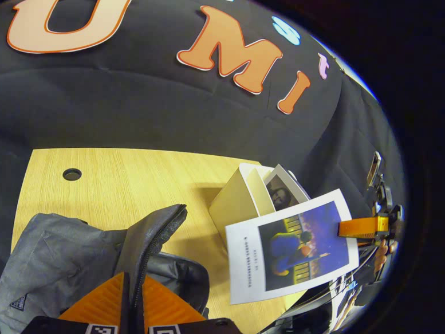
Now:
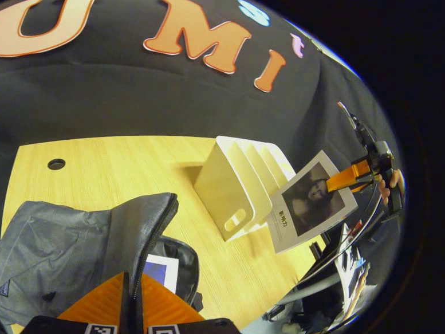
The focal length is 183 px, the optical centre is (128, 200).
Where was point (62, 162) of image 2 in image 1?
[78, 172]
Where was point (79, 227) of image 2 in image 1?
[96, 246]
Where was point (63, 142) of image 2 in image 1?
[80, 151]
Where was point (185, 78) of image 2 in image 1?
[212, 95]
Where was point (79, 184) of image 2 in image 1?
[95, 199]
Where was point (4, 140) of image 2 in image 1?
[18, 141]
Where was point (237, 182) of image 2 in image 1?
[253, 211]
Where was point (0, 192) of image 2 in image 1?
[11, 198]
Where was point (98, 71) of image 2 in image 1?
[126, 80]
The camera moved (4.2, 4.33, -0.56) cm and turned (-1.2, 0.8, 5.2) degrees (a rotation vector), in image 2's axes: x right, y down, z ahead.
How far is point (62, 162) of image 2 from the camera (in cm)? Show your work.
In image 1: (78, 172)
Lens distortion: too large to triangulate
Depth ≈ 55.5 cm
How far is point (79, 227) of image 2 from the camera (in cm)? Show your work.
In image 1: (96, 246)
Lens distortion: too large to triangulate
Depth ≈ 36.9 cm
